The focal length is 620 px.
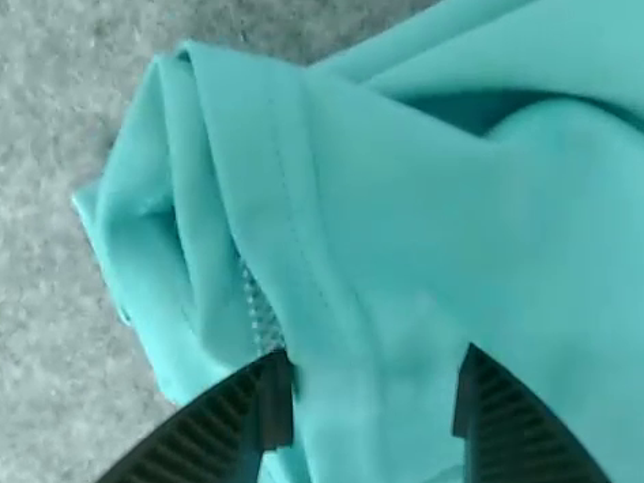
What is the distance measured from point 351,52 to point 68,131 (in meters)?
0.07

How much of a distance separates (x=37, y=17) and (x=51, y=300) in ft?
0.21

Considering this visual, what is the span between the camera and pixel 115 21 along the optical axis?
135mm

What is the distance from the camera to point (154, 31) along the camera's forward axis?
13.6 cm

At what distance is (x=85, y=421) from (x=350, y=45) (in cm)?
11.7

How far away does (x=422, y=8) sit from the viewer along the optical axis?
0.14 metres

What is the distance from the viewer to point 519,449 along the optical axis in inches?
3.79

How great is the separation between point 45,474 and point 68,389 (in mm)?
29

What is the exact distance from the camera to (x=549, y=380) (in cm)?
13.9

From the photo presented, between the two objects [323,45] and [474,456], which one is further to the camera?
[323,45]

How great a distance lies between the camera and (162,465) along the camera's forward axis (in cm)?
9.6

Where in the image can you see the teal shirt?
(464, 238)

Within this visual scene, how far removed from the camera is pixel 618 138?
0.12m

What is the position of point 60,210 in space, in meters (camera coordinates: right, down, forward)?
(-0.061, -0.007, 0.146)

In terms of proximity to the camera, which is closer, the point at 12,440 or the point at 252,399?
the point at 252,399

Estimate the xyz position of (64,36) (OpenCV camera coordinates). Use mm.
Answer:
(-55, -44, 135)

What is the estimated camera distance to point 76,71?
5.40 inches
